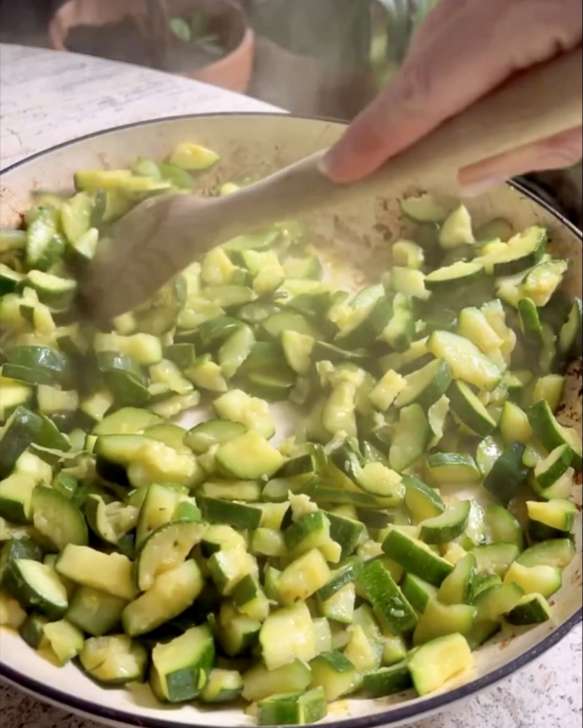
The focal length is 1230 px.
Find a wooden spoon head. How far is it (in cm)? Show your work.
Position in the image: (140, 256)
Endpoints: (80, 313), (202, 198)
Size in the image = sqrt((202 - 80)^2 + (313 - 198)^2) = 168 px
Physical size ≈ 7.8 cm
Depth = focal length * physical size / size in the image = 1230 * 7.8 / 168 = 57.1 cm
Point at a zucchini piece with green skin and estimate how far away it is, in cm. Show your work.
Position in the image: (164, 599)
Endpoints: (125, 631), (200, 570)
Size in the image = sqrt((200 - 125)^2 + (631 - 570)^2) = 97 px
Physical size ≈ 3.7 cm
Depth = focal length * physical size / size in the image = 1230 * 3.7 / 97 = 46.9 cm
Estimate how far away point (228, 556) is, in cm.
47.5
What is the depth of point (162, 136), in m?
0.647
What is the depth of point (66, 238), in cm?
59.8
